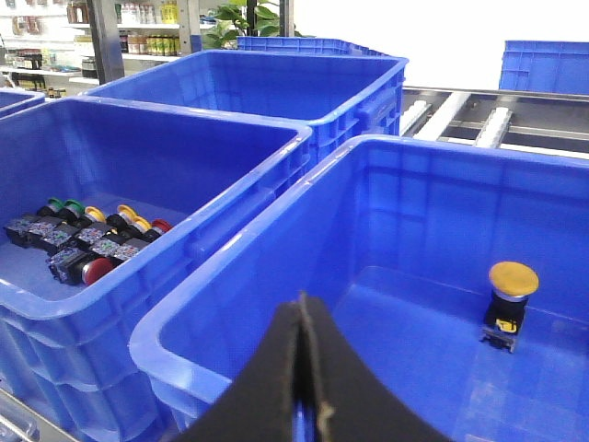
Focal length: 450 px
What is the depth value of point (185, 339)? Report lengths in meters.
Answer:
0.268 m.
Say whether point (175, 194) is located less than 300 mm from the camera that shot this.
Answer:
No.
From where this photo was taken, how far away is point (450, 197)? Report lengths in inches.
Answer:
17.3 in.
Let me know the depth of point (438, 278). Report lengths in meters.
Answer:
0.492 m.
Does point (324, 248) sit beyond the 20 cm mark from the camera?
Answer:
Yes.
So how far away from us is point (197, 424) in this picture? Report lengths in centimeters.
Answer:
6.6 cm.
